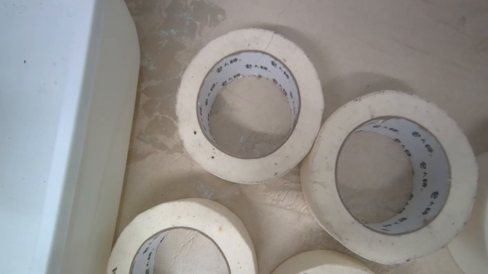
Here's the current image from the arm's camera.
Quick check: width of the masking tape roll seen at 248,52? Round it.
11 centimetres
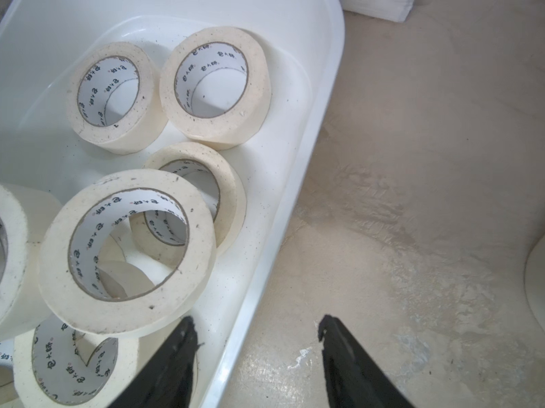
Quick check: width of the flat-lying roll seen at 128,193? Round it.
12 centimetres
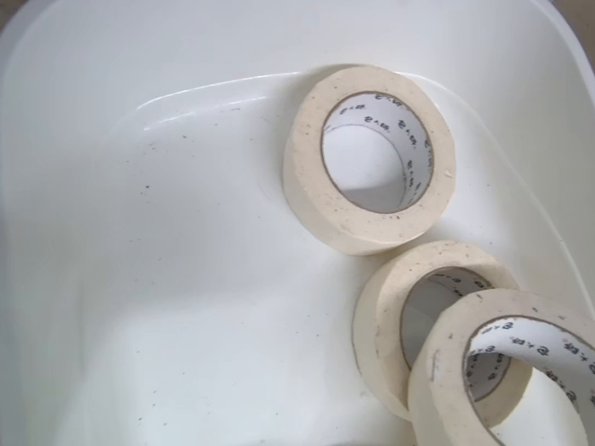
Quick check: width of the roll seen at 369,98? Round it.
11 centimetres
